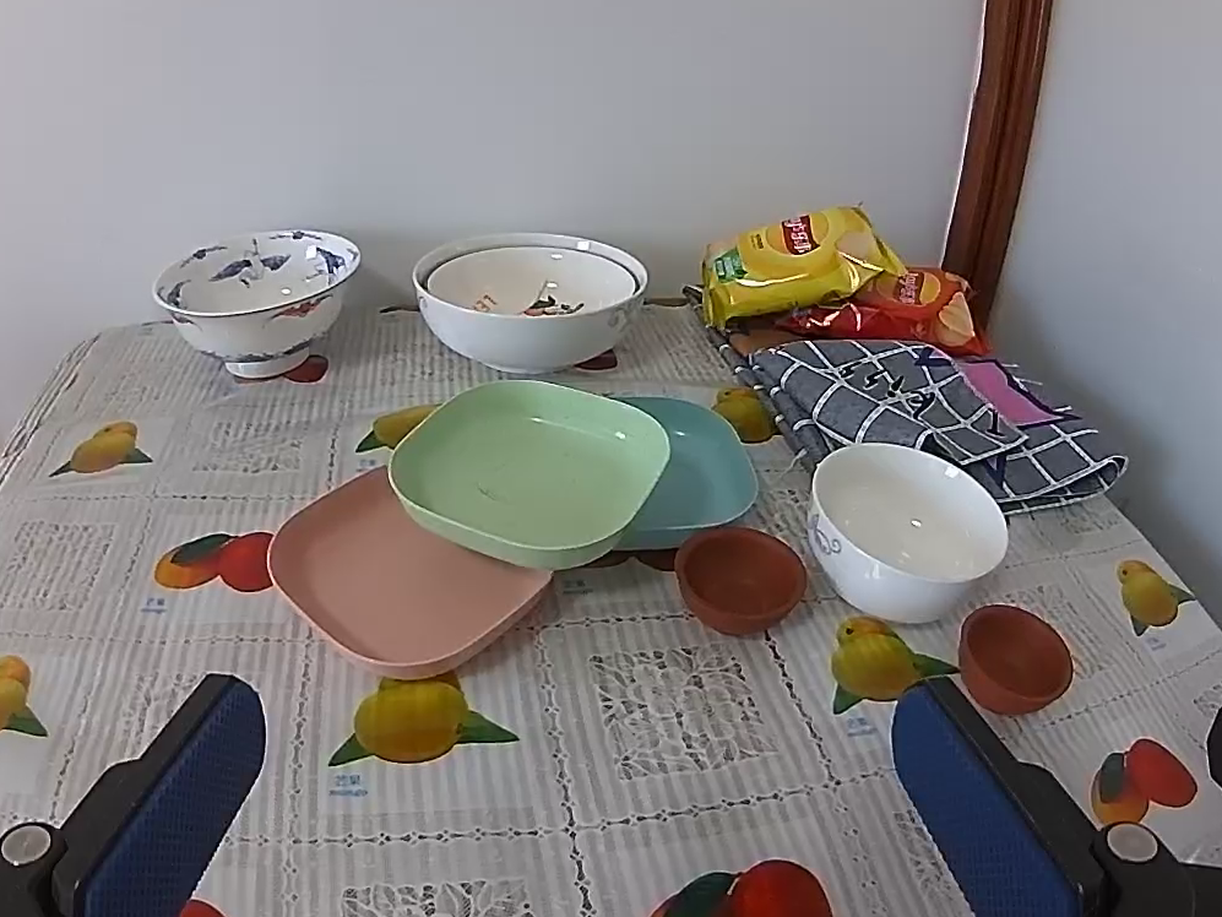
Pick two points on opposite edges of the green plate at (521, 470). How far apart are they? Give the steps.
Real size ≈ 14.0 cm
Edges: (409, 435), (641, 504)
Size in the image = √((641 - 409)² + (504 - 435)²) = 242 px
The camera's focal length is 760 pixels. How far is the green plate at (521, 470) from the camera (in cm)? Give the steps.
Distance = focal length × real size / size in the image = 760 × 14.0 / 242 = 44.0 cm
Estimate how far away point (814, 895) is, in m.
0.27
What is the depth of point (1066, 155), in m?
0.63
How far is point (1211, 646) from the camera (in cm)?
37.8
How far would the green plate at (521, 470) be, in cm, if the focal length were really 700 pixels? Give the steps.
Distance = focal length × real size / size in the image = 700 × 14.0 / 242 = 40.5 cm
